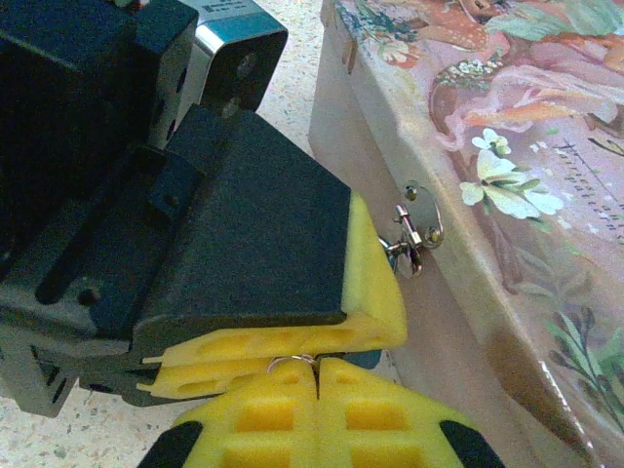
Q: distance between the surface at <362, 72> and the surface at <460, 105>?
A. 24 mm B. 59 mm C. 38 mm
C.
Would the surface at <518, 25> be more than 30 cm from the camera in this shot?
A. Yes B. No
B.
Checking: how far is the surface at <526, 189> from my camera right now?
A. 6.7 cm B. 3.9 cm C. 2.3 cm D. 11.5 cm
D.
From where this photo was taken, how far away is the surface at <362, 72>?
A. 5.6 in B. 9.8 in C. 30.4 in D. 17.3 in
A.
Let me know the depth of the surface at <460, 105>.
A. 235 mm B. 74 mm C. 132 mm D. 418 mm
C.
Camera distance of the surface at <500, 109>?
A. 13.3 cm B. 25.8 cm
A.
